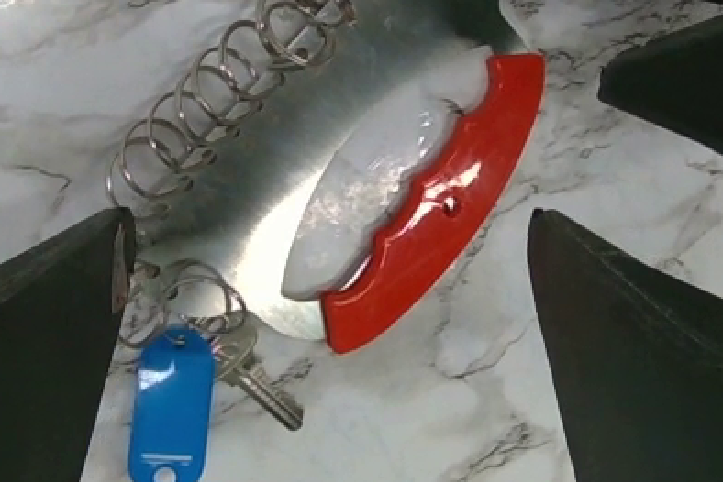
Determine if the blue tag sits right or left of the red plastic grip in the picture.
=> left
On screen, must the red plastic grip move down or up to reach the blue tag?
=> down
